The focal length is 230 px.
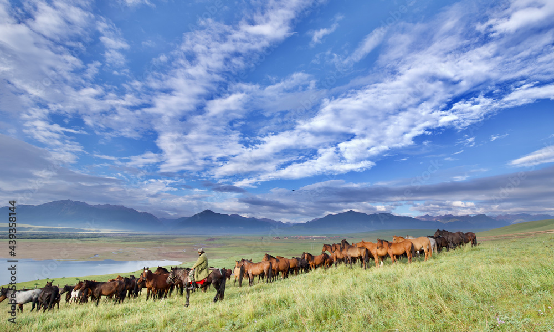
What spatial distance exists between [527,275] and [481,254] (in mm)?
9659

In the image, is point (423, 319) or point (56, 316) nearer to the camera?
point (423, 319)

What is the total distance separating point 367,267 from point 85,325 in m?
16.4

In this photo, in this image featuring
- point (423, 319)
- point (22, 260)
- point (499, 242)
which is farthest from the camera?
point (22, 260)

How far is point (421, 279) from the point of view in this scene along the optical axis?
8461mm

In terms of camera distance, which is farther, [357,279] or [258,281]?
[258,281]

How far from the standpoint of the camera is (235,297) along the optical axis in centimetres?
1266

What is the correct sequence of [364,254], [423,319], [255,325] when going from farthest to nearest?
[364,254] > [255,325] > [423,319]

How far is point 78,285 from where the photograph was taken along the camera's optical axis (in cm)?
1806

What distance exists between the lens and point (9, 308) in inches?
683

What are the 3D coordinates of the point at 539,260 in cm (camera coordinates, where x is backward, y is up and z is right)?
(-1019, -413, 1145)

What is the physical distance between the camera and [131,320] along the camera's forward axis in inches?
359

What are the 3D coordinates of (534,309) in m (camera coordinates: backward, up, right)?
(-5.14, -3.15, 5.67)

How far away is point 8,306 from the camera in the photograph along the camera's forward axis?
18.2m

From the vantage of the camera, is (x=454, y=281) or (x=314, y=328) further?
(x=454, y=281)

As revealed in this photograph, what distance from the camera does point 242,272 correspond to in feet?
61.3

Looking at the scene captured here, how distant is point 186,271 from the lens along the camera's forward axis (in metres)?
15.3

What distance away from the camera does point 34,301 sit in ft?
50.4

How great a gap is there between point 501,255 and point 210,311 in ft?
55.1

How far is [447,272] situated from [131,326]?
12871mm

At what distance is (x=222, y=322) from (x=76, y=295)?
18461 mm

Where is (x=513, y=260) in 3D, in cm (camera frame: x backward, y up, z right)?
(-1140, -459, 1151)

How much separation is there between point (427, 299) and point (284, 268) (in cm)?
1507
